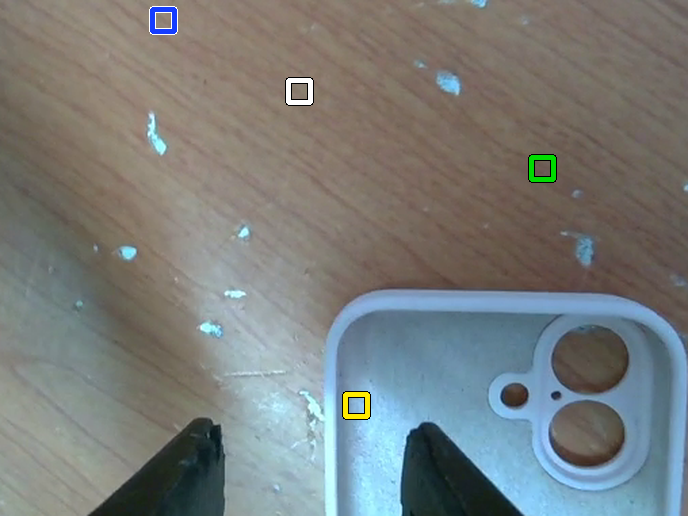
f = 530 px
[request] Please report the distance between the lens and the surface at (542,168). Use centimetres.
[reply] approximately 12.1 centimeters
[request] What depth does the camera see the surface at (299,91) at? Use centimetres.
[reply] approximately 12.6 centimeters
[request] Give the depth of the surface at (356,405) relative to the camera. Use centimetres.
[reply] approximately 13.2 centimeters
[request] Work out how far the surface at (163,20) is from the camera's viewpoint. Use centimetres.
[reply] approximately 12.8 centimeters
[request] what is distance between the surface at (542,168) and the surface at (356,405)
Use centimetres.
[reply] approximately 7.1 centimeters
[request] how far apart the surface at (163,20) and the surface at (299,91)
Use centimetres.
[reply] approximately 3.9 centimeters
